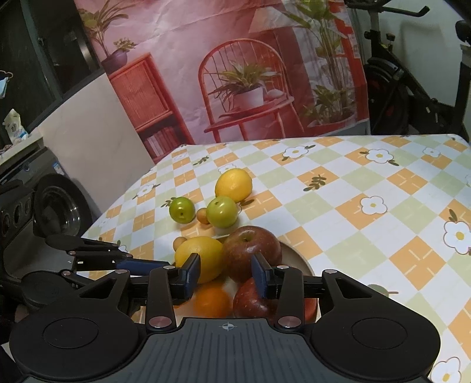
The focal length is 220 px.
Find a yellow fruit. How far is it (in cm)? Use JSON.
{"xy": [208, 247], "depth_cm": 24.2}
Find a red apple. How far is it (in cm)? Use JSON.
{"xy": [247, 241], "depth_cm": 21.3}
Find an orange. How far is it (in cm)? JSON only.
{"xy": [211, 302], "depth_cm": 20.6}
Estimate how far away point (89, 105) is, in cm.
100.1
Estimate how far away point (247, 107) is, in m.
0.926
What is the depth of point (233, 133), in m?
0.981
